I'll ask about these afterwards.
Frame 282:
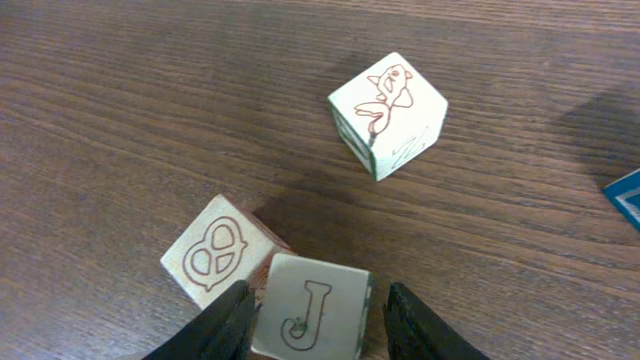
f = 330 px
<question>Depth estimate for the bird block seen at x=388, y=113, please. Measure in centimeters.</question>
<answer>11.2</answer>
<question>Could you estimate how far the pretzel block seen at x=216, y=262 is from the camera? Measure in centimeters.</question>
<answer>10.5</answer>
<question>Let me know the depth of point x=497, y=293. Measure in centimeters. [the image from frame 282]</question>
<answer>11.4</answer>
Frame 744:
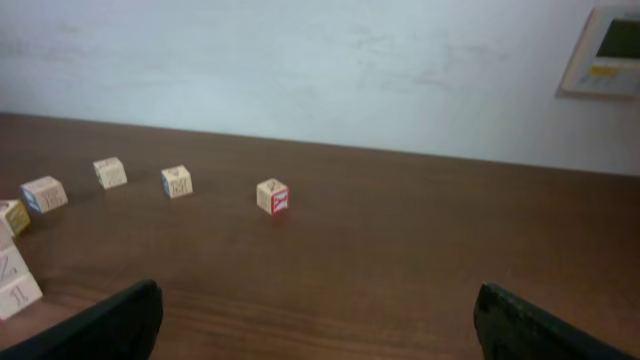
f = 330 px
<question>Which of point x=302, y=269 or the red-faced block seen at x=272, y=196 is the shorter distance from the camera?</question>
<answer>point x=302, y=269</answer>
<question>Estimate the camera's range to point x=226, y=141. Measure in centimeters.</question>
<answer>61.9</answer>
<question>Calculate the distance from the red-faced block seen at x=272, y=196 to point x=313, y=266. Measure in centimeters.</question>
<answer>10.8</answer>
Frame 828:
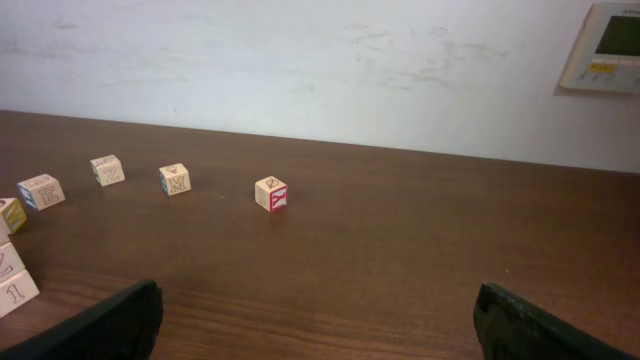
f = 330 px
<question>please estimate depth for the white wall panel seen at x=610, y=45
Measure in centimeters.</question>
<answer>49.2</answer>
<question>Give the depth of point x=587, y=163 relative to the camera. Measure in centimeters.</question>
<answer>60.0</answer>
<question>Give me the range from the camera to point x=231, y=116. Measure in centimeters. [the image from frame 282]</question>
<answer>16.3</answer>
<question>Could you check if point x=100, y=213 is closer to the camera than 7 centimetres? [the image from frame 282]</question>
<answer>no</answer>
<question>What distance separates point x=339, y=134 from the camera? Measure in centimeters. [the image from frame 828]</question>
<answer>62.8</answer>
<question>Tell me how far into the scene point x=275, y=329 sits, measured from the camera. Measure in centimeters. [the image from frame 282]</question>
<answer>9.5</answer>
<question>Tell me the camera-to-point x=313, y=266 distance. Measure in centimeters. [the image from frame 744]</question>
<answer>34.6</answer>
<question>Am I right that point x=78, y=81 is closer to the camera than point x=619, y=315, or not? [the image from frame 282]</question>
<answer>no</answer>
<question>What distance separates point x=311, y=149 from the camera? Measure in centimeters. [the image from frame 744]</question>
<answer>61.1</answer>
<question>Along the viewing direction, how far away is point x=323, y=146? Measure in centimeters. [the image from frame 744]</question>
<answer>62.3</answer>
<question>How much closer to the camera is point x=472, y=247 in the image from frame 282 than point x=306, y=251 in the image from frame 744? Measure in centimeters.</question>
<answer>24.4</answer>
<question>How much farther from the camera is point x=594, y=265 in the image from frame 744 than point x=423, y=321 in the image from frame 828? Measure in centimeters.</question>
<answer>8.5</answer>
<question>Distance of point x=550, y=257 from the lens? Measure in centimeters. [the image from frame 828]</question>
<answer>37.7</answer>
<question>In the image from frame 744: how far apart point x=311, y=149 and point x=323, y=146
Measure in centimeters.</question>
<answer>2.7</answer>
